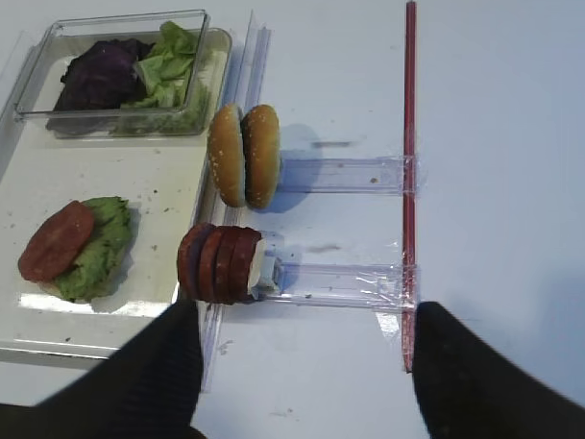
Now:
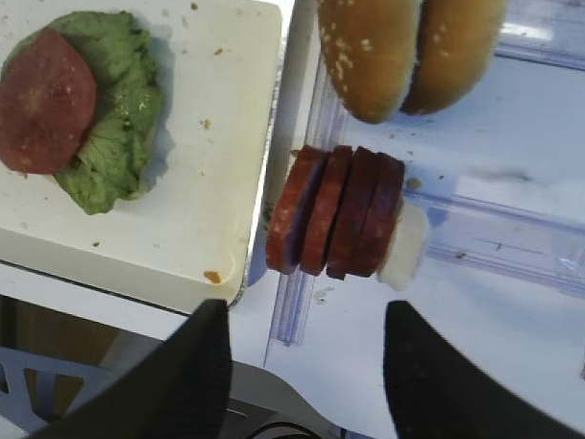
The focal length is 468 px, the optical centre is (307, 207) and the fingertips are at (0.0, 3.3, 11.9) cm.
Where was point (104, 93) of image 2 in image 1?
[97, 228]
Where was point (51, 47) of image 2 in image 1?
[73, 208]
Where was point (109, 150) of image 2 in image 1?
[94, 255]
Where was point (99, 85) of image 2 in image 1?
[95, 224]
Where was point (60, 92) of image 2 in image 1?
[72, 227]
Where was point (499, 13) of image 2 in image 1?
[276, 140]
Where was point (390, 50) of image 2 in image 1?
[230, 154]
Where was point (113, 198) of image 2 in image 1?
[90, 283]
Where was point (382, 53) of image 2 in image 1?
[227, 155]
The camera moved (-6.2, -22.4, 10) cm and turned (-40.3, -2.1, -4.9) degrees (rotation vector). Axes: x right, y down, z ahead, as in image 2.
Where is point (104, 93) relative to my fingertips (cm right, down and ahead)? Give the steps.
In image 1: (97, 228)
Lens distortion: small
Without the rotation = (97, 228) rotated by (40.3, 2.1, 4.9) degrees = (79, -177)
Parallax in y = -177 - 93 = -270 px
Pixels from centre = -177 - 207 = -384 px
Depth = (focal length × move down - pixels from centre × move ahead) / parallax = (468 × (-22.4) - (-384) × 10) / (-270) = (-10483.2 - (-3840)) / (-270) = -6643.2 / (-270) = 24.6 cm
Right of the camera = (x - centre x) × depth / focal length = (104 - 307) × 24.6 / 468 = -10.7 cm
Down from the camera = (y - centre y) × depth / focal length = (93 - 207) × 24.6 / 468 = -6.0 cm
From the fingertips = (right, down, depth) - fingertips = (-10.7, -6.0, 24.6) - (0.0, 3.3, 11.9) = (-10.7, -9.3, 12.7) cm
Is that point where the fingertips would close? no
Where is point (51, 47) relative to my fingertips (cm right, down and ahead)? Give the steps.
In image 1: (73, 208)
Lens distortion: small
Without the rotation = (73, 208) rotated by (40.3, 2.1, 4.9) degrees = (41, -213)
Parallax in y = -213 - 47 = -260 px
Pixels from centre = -213 - 207 = -420 px
Depth = (focal length × move down - pixels from centre × move ahead) / parallax = (468 × (-22.4) - (-420) × 10) / (-260) = (-10483.2 - (-4200)) / (-260) = -6283.2 / (-260) = 24.2 cm
Right of the camera ≈ -13.1 cm
Down from the camera ≈ -8.2 cm
From the fingertips = (right, down, depth) - fingertips = (-13.1, -8.2, 24.2) - (0.0, 3.3, 11.9) = (-13.1, -11.5, 12.3) cm
Is that point where the fingertips would close? no
